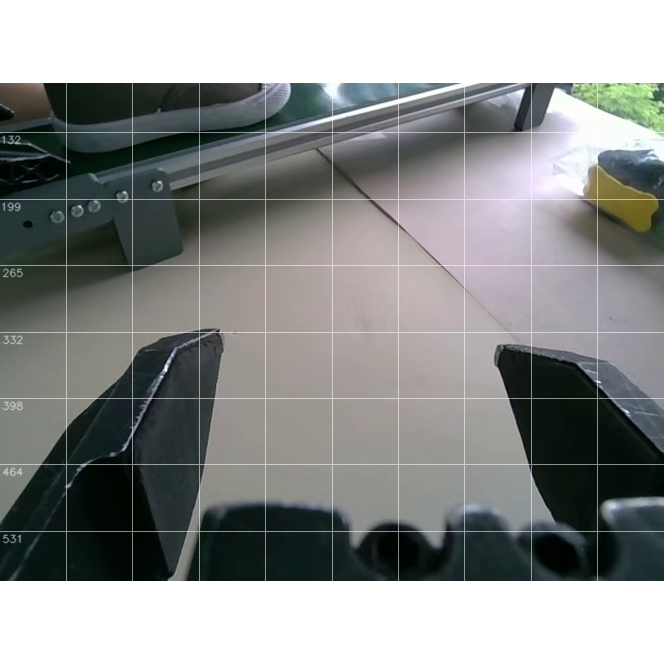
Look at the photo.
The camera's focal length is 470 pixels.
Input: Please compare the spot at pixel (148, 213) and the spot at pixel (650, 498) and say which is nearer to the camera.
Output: the spot at pixel (650, 498)
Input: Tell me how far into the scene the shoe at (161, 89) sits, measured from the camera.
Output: around 28.6 centimeters
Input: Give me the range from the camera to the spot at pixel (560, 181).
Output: around 43.6 centimeters
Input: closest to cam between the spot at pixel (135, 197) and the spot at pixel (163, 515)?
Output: the spot at pixel (163, 515)
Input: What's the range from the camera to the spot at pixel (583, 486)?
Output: around 7.5 centimeters
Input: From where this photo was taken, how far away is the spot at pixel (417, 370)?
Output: around 27.4 centimeters
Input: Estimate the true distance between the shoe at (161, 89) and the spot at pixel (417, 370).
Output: around 22.9 centimeters
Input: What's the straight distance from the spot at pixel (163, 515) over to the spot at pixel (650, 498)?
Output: around 6.6 centimeters
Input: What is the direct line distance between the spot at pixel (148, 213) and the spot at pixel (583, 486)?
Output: around 29.1 centimeters
